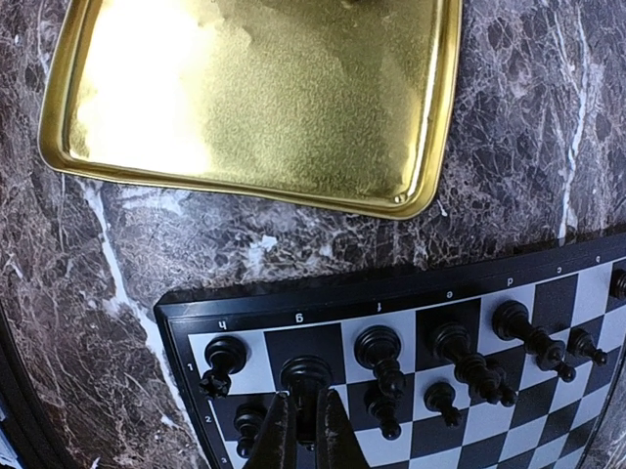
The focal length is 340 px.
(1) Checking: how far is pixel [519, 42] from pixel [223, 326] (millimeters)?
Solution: 194 millimeters
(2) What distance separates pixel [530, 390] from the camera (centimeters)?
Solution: 14.4 centimeters
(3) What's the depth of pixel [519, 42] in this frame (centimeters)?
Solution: 12.4 centimeters
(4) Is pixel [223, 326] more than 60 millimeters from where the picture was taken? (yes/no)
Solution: yes
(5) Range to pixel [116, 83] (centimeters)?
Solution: 12.4 centimeters
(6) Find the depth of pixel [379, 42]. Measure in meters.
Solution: 0.124 meters
